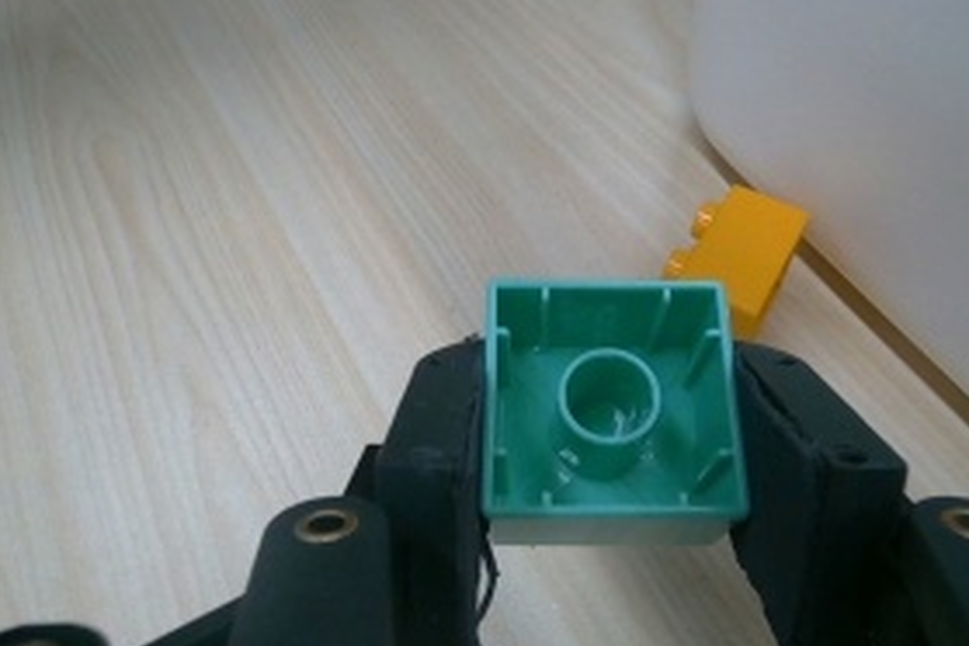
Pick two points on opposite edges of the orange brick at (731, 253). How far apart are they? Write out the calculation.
Physical span ≈ 2.2 cm
Edges: (692, 234), (782, 279)
Span in pixels = √((782 − 692)² + (279 − 234)²) = 101 px
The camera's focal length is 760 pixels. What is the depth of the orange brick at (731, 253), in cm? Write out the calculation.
Distance = focal length × physical span ÷ span in pixels = 760 × 2.2 ÷ 101 = 16.6 cm
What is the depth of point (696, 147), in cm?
22.4
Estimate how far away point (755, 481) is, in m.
0.087
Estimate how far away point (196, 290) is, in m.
0.206
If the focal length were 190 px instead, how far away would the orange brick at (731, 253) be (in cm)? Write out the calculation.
Distance = focal length × physical span ÷ span in pixels = 190 × 2.2 ÷ 101 = 4.1 cm
